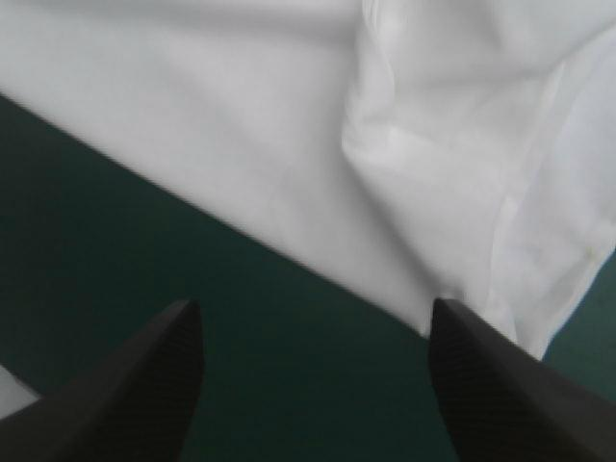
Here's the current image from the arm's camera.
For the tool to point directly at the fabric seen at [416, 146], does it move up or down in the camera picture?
up

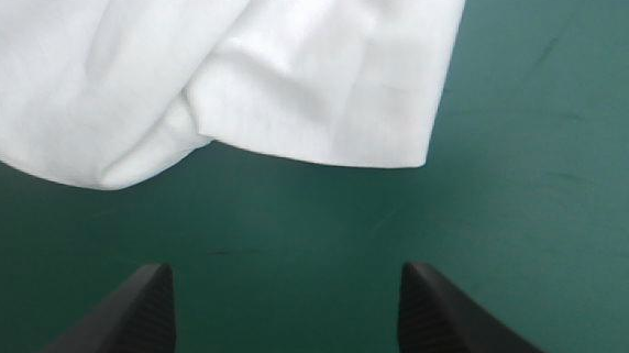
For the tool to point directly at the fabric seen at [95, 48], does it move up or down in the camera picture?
up

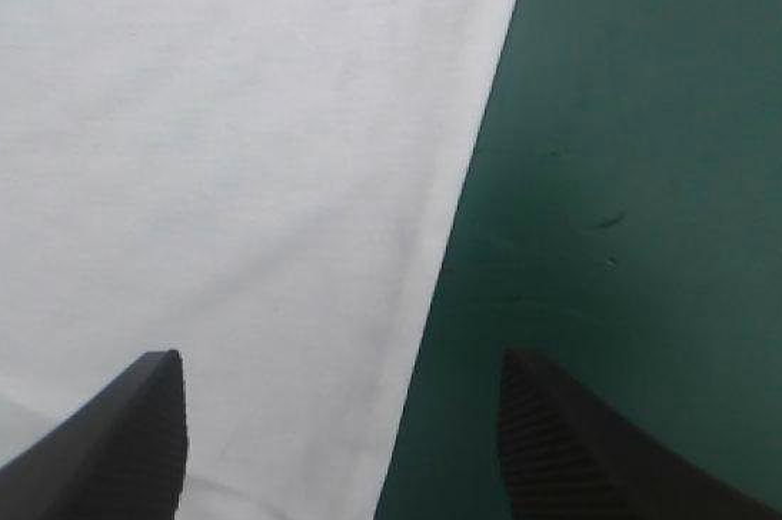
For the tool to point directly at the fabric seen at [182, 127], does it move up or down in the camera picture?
up

